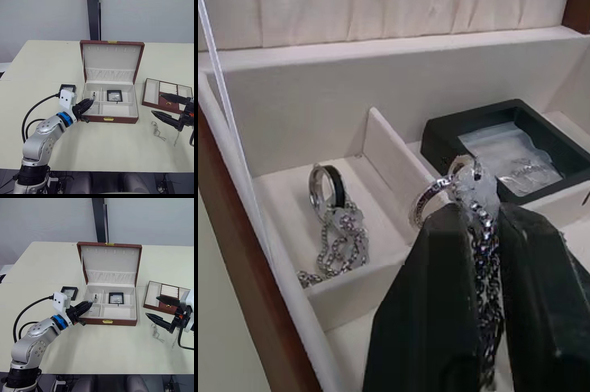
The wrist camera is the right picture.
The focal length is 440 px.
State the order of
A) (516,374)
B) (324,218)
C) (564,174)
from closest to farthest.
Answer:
(516,374) → (324,218) → (564,174)

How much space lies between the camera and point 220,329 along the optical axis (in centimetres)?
15.6

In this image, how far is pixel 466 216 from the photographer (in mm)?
92

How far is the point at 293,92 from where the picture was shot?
181 mm

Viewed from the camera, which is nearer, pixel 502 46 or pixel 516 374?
pixel 516 374

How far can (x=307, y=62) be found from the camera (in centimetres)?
17.8

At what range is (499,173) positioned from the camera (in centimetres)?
22.1

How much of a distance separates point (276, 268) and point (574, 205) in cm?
14.0

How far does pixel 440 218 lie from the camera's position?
0.279 feet

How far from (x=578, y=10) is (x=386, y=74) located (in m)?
0.146

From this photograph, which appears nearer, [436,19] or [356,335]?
[356,335]

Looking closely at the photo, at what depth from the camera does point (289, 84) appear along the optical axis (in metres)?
0.179

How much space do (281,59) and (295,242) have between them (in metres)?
0.077

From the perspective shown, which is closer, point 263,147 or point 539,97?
point 263,147

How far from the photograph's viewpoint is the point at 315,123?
0.194m

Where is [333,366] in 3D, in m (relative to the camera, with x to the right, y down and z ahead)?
(-0.012, 0.035, 0.095)

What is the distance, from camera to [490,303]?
0.090 meters

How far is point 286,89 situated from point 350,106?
0.099ft

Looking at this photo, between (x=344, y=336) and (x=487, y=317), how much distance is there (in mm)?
74

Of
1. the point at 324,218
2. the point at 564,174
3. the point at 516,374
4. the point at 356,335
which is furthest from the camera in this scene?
the point at 564,174

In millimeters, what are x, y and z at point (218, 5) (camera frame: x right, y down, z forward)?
(-67, -73, 174)

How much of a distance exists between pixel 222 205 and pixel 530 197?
12.6 cm

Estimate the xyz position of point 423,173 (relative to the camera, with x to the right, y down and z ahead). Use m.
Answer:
(0.012, -0.009, 0.182)
